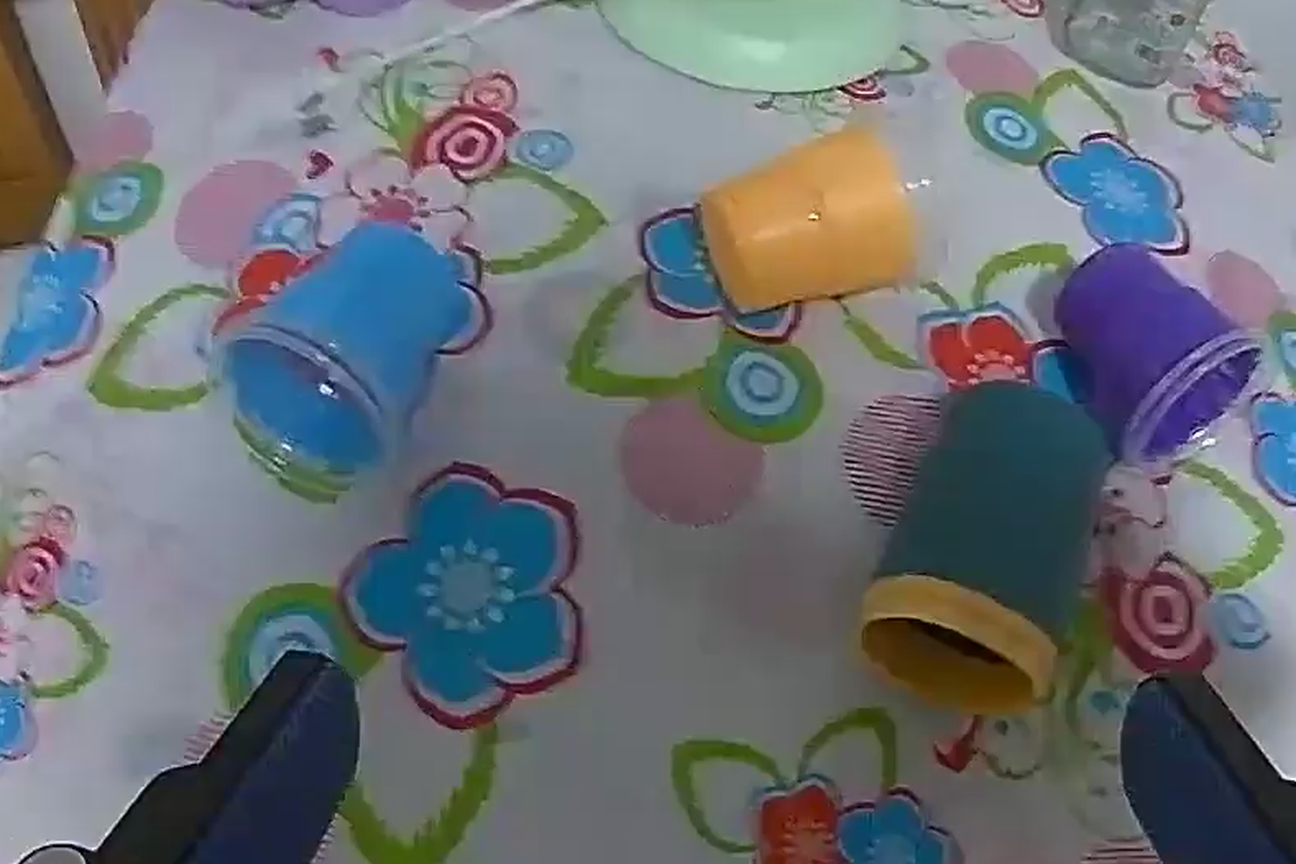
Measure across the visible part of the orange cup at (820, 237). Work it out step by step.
True size ≈ 6.2 cm
Edges: (803, 145), (832, 296)
Apparent size = √((832 - 803)² + (296 - 145)²) = 154 px
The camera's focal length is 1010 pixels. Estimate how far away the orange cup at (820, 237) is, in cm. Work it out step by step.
Distance from the camera = focal length · true size / apparent size = 1010 · 6.2 / 154 = 40.7 cm
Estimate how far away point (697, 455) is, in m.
0.378
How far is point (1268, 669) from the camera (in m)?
0.355
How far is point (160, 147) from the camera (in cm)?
43.5
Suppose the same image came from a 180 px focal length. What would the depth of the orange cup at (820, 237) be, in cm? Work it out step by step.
Distance from the camera = focal length · true size / apparent size = 180 · 6.2 / 154 = 7.2 cm
